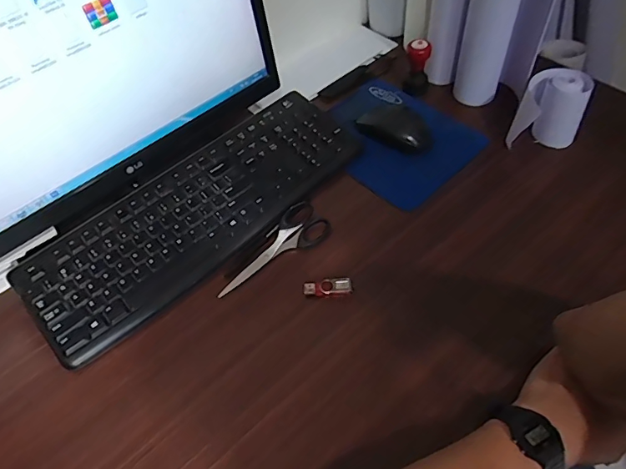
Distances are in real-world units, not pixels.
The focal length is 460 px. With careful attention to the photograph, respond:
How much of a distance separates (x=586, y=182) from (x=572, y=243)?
93 millimetres

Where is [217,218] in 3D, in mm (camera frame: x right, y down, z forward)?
(-117, -20, 570)

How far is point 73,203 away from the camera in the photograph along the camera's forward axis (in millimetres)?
572

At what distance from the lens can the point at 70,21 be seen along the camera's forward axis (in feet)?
1.387

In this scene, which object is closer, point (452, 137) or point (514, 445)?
point (514, 445)

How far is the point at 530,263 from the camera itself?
1.824 feet

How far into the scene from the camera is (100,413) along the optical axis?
0.458m

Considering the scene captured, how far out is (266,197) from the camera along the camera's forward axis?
588 millimetres

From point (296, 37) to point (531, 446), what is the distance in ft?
2.722

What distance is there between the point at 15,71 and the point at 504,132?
572 millimetres

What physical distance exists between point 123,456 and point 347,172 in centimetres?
41.2

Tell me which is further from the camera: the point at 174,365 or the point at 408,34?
the point at 408,34

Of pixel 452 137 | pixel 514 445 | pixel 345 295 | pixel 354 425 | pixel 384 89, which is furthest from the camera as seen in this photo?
pixel 384 89

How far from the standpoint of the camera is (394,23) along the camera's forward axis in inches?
31.23

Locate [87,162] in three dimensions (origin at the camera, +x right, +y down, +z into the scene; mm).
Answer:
(-245, -78, 503)

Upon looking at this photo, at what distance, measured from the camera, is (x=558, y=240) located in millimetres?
557

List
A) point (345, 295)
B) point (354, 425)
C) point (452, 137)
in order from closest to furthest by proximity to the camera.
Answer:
1. point (354, 425)
2. point (345, 295)
3. point (452, 137)

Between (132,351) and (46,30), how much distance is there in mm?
318

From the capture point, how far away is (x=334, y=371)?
467 mm

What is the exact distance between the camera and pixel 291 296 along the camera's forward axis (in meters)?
0.518

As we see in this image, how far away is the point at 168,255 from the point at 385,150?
31.6 centimetres

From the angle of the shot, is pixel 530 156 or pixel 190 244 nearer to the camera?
pixel 190 244

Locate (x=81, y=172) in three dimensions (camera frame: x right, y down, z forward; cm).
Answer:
(-25.2, -6.8, 50.5)
